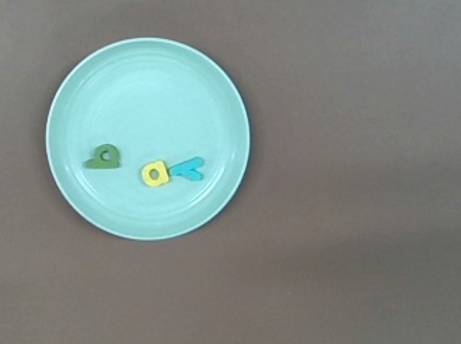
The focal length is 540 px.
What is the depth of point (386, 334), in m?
0.60
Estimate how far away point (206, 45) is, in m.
0.53
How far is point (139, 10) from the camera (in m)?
0.53
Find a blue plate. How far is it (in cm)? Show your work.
Position in the image: (147, 125)
Edge pixels: (46, 139), (248, 139)
Size in pixels = 248 - 46 = 202 px
Physical size ≈ 19.7 cm
Depth = focal length × physical size / size in pixels = 540 × 19.7 / 202 = 52.7 cm
